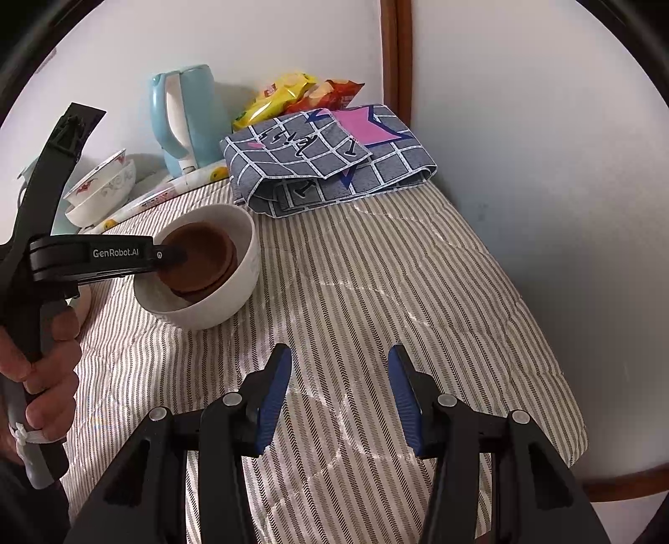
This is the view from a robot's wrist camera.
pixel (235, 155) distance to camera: 27.6cm.
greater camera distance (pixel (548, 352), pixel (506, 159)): Pixel (506, 159).
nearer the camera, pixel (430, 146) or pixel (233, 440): Pixel (233, 440).
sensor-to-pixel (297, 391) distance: 17.4cm.
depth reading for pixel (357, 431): 15.5cm.
